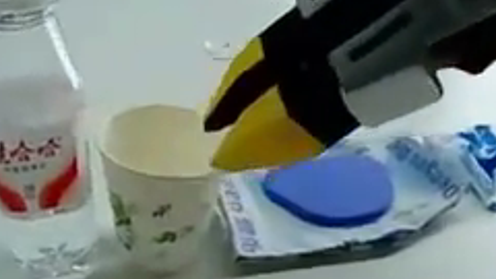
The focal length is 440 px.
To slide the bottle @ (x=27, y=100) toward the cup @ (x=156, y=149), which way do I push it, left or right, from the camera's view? right
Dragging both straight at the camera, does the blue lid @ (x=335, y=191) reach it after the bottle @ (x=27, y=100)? yes
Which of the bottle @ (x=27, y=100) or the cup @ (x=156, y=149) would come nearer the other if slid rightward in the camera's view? the bottle
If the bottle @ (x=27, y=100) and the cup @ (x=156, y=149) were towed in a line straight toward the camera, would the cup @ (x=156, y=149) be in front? no
